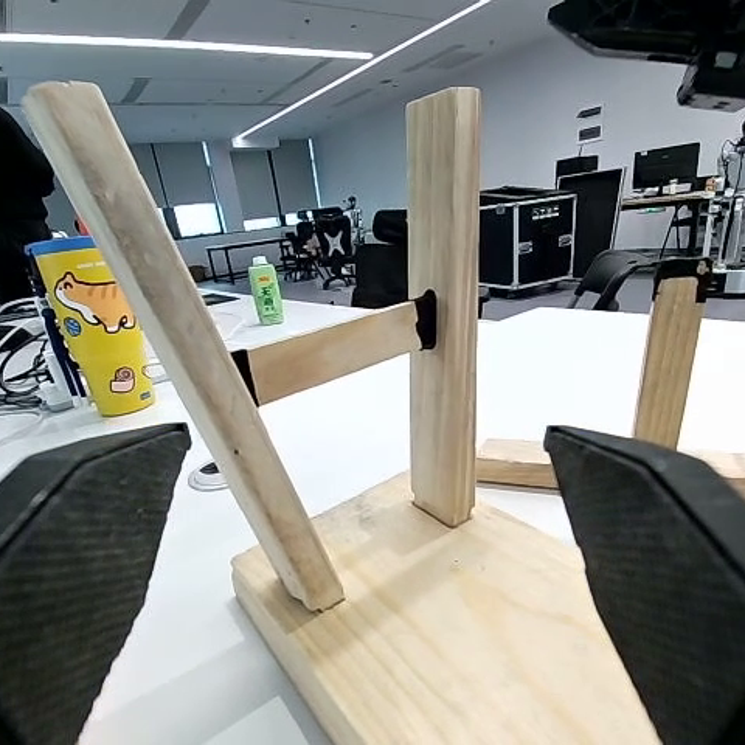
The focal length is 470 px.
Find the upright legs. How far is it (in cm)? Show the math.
Pixel: (444, 303)
Opposite edges: (443, 90), (443, 523)
Apparent size = 523 - 90 = 433 px
Actual size: about 21.4 cm
Distance = focal length * actual size / apparent size = 470 * 21.4 / 433 = 23.2 cm
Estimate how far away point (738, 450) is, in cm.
33.2
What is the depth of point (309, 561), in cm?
20.3
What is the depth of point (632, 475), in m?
0.07
